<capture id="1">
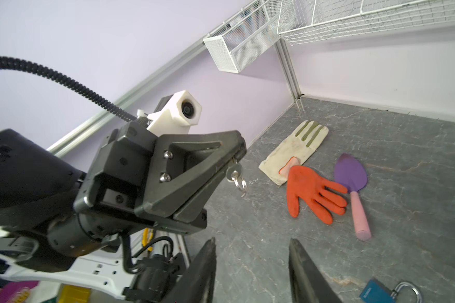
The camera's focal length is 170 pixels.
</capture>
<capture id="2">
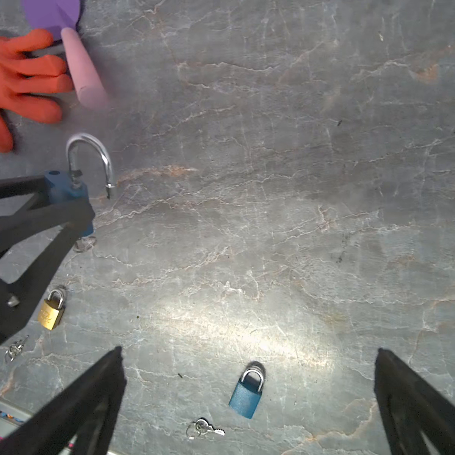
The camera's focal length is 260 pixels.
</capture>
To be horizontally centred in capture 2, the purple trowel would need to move right.
